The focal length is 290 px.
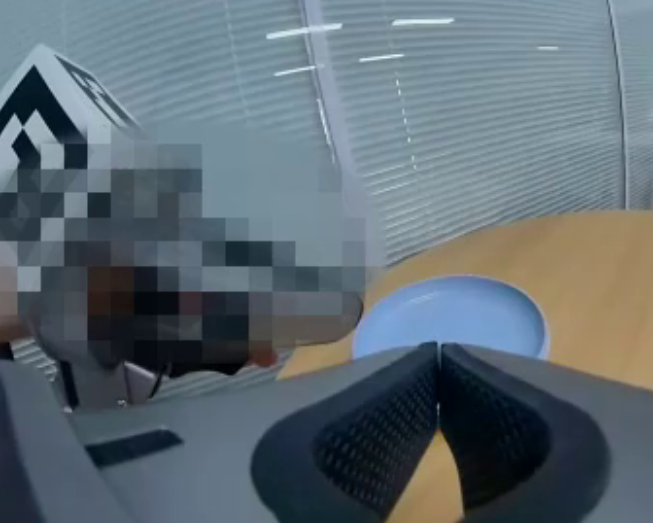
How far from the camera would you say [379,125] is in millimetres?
601

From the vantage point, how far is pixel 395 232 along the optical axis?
699 millimetres

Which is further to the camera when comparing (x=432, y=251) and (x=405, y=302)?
(x=432, y=251)

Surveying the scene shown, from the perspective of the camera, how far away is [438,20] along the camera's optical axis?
513 mm

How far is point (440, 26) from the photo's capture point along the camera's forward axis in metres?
0.52

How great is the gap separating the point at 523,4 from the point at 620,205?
3.045ft

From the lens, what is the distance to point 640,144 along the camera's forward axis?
0.69 m

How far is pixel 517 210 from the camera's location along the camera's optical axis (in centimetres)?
73.0

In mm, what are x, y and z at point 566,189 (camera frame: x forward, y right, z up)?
(727, 776, 212)

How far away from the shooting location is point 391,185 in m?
0.66

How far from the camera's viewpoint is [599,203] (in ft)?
2.53

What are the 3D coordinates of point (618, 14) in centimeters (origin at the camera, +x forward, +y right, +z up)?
(47.2, 103.3, 91.7)

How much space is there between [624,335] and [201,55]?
33.62 inches

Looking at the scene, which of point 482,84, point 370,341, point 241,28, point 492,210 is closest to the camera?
point 370,341

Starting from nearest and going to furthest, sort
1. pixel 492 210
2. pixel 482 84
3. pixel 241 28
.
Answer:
pixel 241 28 → pixel 482 84 → pixel 492 210

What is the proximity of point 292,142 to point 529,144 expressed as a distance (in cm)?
65.6

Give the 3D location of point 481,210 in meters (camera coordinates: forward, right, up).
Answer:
(0.712, 0.411, 0.128)

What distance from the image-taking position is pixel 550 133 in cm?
64.7

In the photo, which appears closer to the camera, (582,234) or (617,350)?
(617,350)

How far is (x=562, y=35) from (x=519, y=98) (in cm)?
30.7

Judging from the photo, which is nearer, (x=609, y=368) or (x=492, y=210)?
(x=609, y=368)

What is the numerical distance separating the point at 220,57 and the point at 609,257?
0.85 m

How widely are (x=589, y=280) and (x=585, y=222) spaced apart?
25.8 cm
